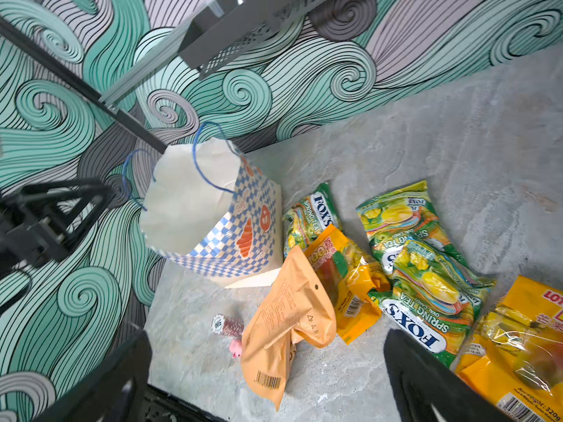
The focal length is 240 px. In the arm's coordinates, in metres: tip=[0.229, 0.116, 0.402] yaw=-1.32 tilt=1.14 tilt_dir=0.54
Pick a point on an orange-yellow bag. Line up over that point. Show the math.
Orange-yellow bag: pixel (528, 358)
Going straight down, the gripper lands at: (400, 368)
Offset right in the picture ≈ 0.147 m
Offset up in the picture ≈ 0.004 m
Picture right, in the arm's axes = (cos(yaw), sin(yaw)) = (cos(-1.32), sin(-1.32)) = (0.248, -0.969)
Picture up, in the arm's axes = (-sin(yaw), cos(yaw)) = (0.969, 0.248)
Move = offset right × picture right + offset up × picture up = 0.147 × (0.248, -0.969) + 0.004 × (0.969, 0.248) = (0.040, -0.141) m
Goal = tip + move = (0.229, 0.116) + (0.040, -0.141) = (0.269, -0.025) m
Distance to move = √(0.040² + (-0.141)²) = 0.147 m
Lined up already (within 0.02 m)? 0.147 ≥ 0.02, so no
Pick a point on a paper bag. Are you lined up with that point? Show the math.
Paper bag: pixel (293, 317)
Going straight down, the gripper lands at: (400, 368)
Offset right in the picture ≈ -0.133 m
Offset up in the picture ≈ 0.070 m
Picture right, in the arm's axes = (cos(yaw), sin(yaw)) = (cos(-1.32), sin(-1.32)) = (0.248, -0.969)
Picture up, in the arm's axes = (-sin(yaw), cos(yaw)) = (0.969, 0.248)
Move = offset right × picture right + offset up × picture up = -0.133 × (0.248, -0.969) + 0.070 × (0.969, 0.248) = (0.035, 0.146) m
Goal = tip + move = (0.229, 0.116) + (0.035, 0.146) = (0.264, 0.262) m
Distance to move = √(0.035² + 0.146²) = 0.150 m
Lined up (within 0.02 m)? 0.150 ≥ 0.02, so no
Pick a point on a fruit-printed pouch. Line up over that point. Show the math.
Fruit-printed pouch: pixel (396, 216)
Going straight down, the gripper lands at: (400, 368)
Offset right in the picture ≈ 0.066 m
Offset up in the picture ≈ 0.222 m
Picture right, in the arm's axes = (cos(yaw), sin(yaw)) = (cos(-1.32), sin(-1.32)) = (0.248, -0.969)
Picture up, in the arm's axes = (-sin(yaw), cos(yaw)) = (0.969, 0.248)
Move = offset right × picture right + offset up × picture up = 0.066 × (0.248, -0.969) + 0.222 × (0.969, 0.248) = (0.231, -0.009) m
Goal = tip + move = (0.229, 0.116) + (0.231, -0.009) = (0.460, 0.107) m
Distance to move = √(0.231² + (-0.009)²) = 0.231 m
Lined up already (within 0.02 m)? 0.231 ≥ 0.02, so no
